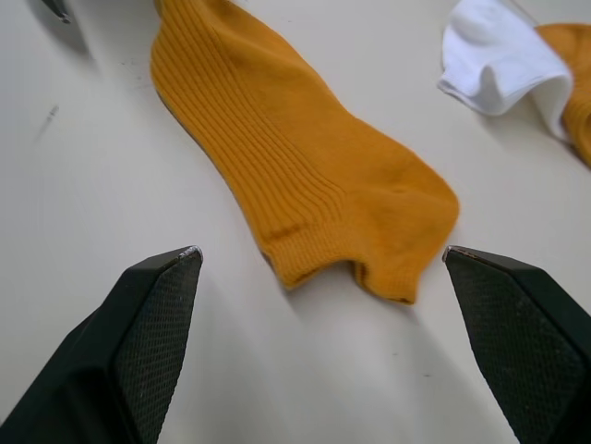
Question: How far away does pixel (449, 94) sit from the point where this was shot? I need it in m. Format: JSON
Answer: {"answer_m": 0.222}

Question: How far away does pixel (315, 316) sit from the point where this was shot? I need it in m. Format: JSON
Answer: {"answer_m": 0.134}

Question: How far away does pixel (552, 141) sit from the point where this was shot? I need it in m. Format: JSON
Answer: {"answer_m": 0.226}

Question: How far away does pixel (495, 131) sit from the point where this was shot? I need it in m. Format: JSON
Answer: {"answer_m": 0.217}

